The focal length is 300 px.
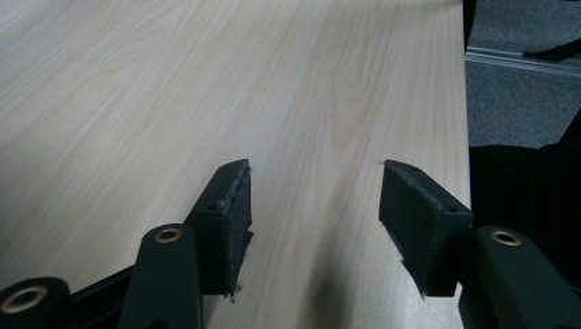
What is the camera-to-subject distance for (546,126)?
99.5 cm

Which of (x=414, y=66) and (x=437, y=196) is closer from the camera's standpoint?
(x=437, y=196)

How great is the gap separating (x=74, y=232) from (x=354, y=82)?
0.18 metres

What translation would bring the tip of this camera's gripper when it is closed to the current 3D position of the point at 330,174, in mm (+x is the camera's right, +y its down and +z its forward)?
(12, -2, 47)

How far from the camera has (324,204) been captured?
0.15 meters

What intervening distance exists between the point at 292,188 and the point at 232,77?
99 millimetres

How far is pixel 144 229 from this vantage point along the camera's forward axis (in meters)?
0.15

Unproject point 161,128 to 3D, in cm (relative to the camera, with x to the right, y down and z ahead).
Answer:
(-8.1, -2.3, 18.5)

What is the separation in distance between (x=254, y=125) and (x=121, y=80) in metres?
0.11

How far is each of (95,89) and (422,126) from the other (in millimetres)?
221

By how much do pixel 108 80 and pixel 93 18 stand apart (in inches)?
3.73

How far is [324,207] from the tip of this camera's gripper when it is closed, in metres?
0.04

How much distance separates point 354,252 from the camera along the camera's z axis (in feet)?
0.45

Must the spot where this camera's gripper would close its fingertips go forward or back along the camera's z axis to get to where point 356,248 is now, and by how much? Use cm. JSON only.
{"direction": "forward", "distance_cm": 2.5}

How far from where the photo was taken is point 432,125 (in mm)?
176

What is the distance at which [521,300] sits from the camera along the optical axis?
0.05 m

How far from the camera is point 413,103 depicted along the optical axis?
0.19 meters

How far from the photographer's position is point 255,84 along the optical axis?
0.667ft

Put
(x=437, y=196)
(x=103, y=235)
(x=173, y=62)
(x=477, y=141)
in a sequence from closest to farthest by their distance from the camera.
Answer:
(x=437, y=196)
(x=103, y=235)
(x=173, y=62)
(x=477, y=141)

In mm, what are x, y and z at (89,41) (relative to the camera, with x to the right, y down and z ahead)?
(-165, -101, 242)

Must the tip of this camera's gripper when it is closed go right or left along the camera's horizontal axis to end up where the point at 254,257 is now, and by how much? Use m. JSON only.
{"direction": "left", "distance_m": 0.027}

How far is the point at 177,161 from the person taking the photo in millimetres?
170

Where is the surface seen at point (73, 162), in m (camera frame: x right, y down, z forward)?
(-0.128, -0.001, 0.174)

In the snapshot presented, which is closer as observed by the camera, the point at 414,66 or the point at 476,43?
the point at 414,66

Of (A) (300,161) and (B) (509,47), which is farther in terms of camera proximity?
(B) (509,47)

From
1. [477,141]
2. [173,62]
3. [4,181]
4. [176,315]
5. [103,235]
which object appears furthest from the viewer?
[477,141]

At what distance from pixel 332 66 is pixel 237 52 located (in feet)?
0.24
